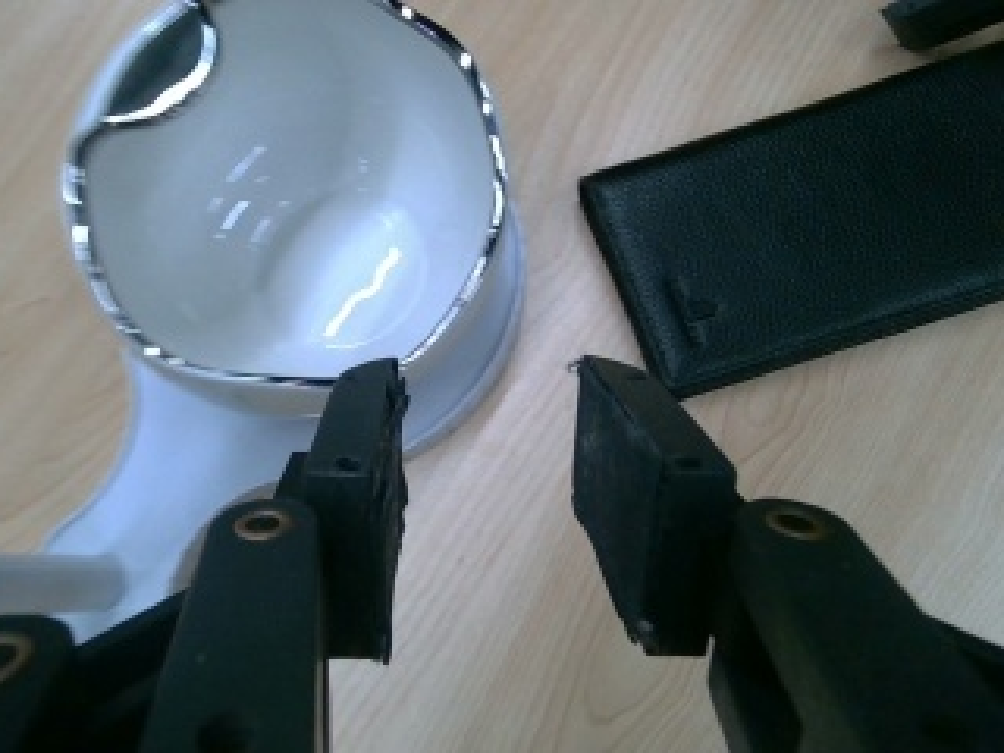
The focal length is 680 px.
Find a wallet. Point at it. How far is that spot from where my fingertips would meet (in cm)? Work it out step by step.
Where the fingertips would meet: pixel (482, 415), depth ≈ 11.2 cm
Wallet: pixel (870, 211), depth ≈ 24.6 cm
Forward = object depth − fingertip depth = 24.6 − 11.2 = 13.4 cm
Right of the fingertips ≈ 15.5 cm
Down from the fingertips ≈ -6.6 cm
Total distance = √(forward² + right² + down²) = √(13.4² + 15.5² + (-6.6)²) = 21.5 cm
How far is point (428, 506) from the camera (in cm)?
25.3
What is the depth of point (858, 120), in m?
0.255
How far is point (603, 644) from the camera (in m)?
0.232
